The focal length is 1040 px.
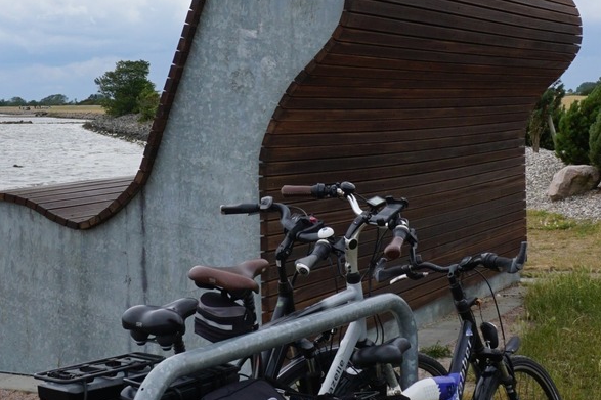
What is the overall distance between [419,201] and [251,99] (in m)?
2.16

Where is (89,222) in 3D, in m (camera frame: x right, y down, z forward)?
(-1.35, 0.14, 6.72)

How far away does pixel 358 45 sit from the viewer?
619 centimetres

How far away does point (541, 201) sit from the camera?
59.8 feet

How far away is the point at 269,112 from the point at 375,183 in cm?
135

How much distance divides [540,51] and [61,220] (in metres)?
4.52

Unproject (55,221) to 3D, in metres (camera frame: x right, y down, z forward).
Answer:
(-1.60, 0.14, 6.84)

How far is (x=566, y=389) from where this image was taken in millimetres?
6049

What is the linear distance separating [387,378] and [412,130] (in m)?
4.16

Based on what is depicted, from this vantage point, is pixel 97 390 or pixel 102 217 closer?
pixel 97 390

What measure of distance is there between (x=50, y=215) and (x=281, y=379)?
3608 mm

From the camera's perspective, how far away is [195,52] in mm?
6375

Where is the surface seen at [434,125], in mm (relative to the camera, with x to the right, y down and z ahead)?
(1029, -574, 7980)

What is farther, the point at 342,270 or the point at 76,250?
the point at 76,250

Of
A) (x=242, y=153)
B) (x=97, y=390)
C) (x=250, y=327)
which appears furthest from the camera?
(x=242, y=153)

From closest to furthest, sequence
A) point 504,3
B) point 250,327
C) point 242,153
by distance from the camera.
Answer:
point 250,327 → point 242,153 → point 504,3

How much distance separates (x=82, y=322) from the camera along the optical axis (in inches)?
270

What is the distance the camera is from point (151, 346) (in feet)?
22.8

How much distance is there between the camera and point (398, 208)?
4008 millimetres

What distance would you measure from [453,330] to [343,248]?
172 inches

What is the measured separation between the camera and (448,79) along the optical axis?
25.4ft

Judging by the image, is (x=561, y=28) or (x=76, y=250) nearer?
(x=76, y=250)

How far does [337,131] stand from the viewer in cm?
666
